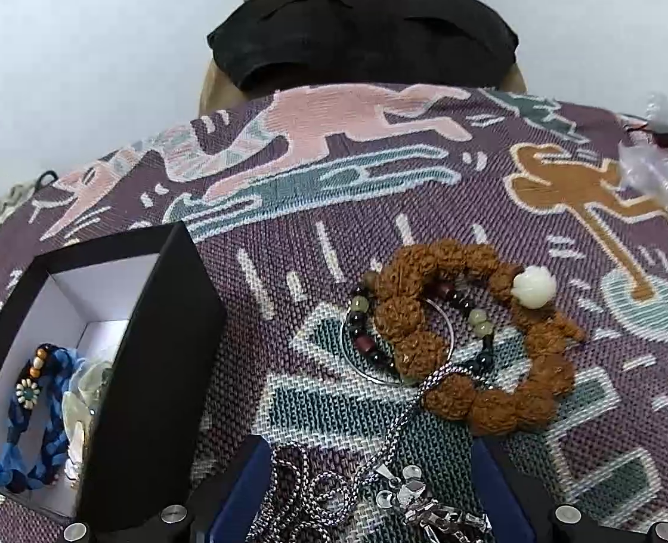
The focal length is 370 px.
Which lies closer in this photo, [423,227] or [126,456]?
[126,456]

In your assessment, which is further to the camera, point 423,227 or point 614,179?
point 614,179

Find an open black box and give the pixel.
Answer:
[139,359]

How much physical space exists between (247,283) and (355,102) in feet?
0.792

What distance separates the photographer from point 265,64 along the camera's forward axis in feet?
1.440

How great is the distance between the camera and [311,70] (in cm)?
47.8

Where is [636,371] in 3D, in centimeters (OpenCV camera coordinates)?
(14.6, 4.1, 12.8)

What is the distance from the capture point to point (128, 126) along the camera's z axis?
4.450ft

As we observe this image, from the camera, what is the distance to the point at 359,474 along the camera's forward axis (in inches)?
4.56

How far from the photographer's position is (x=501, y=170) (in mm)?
257

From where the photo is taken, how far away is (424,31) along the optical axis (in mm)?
461

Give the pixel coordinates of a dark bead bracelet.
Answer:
(359, 321)

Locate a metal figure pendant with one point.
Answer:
[438, 511]

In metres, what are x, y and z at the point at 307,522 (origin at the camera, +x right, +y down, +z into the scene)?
(-0.011, 0.084, 0.104)

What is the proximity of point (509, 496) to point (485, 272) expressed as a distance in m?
0.112

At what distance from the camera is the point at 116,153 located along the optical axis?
339mm

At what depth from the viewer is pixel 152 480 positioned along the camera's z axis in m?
0.095

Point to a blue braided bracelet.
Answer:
[41,419]

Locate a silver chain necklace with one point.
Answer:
(306, 514)

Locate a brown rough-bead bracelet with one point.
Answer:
(547, 373)

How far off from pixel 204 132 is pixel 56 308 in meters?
0.238

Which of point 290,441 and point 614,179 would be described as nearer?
point 290,441

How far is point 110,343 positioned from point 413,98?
1.116ft
